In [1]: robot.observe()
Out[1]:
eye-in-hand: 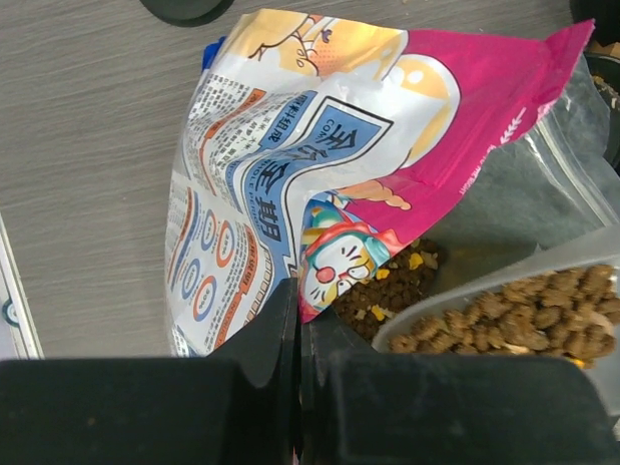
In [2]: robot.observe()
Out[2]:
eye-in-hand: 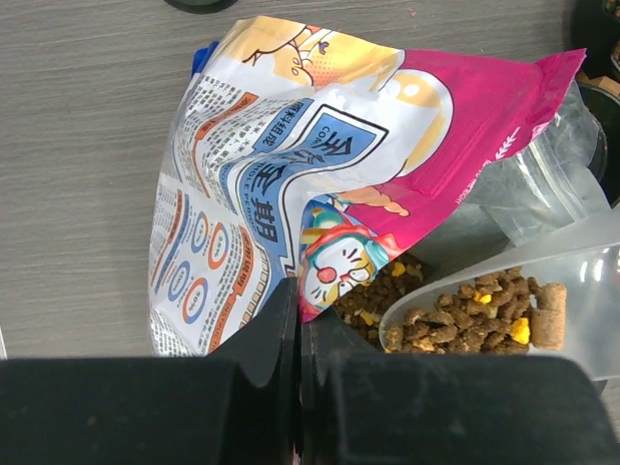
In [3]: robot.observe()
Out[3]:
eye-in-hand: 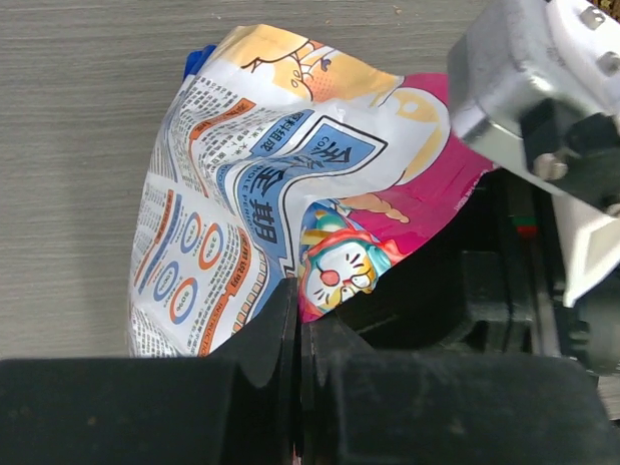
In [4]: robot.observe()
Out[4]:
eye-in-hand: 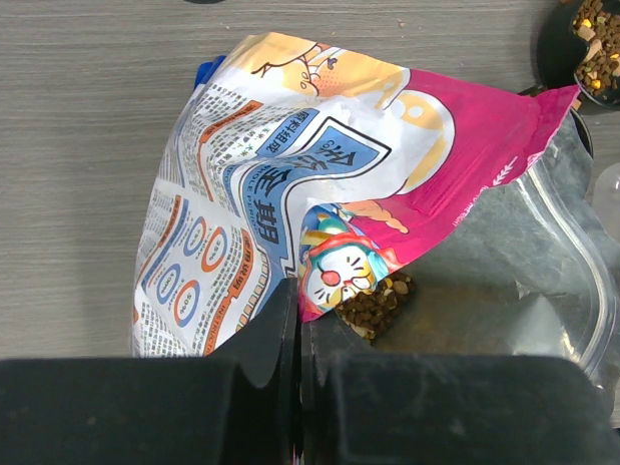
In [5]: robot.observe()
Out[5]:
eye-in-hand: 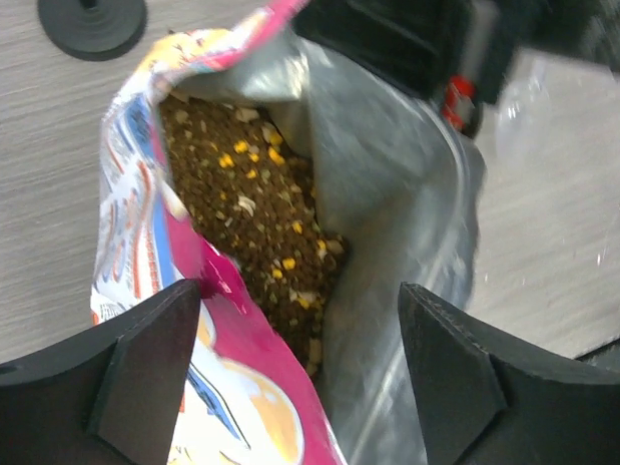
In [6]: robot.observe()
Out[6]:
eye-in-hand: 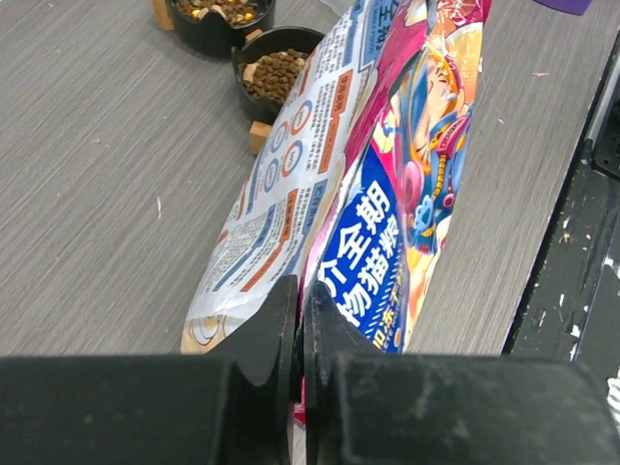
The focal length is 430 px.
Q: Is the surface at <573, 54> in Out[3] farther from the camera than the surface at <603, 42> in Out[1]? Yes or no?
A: No.
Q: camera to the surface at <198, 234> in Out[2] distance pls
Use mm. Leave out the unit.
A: 196
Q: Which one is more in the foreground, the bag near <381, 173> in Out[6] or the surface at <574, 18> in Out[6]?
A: bag near <381, 173> in Out[6]
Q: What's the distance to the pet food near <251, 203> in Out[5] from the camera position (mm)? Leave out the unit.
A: 351
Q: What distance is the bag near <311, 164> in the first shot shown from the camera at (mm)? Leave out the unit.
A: 150
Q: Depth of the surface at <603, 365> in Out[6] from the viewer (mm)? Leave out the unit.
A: 436
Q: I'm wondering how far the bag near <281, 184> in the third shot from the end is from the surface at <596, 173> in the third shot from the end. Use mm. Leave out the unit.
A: 482
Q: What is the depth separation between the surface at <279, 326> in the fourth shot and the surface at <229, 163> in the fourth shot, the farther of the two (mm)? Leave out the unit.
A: 94
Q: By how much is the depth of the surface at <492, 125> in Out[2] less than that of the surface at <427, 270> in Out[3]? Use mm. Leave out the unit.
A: 24
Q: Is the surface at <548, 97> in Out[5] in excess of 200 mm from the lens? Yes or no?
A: Yes.
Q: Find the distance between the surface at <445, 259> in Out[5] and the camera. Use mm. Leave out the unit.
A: 202
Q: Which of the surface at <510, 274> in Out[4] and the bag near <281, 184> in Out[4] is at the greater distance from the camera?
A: surface at <510, 274> in Out[4]
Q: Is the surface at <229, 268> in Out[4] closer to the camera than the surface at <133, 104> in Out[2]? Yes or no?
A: Yes.
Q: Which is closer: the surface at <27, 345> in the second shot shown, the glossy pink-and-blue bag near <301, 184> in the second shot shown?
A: glossy pink-and-blue bag near <301, 184> in the second shot shown
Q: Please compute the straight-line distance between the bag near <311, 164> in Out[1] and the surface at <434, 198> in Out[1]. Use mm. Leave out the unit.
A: 44
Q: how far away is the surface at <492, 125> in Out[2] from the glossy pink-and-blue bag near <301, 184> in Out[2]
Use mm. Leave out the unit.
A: 66
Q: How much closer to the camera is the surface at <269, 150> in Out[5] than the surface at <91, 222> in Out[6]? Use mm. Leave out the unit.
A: 79
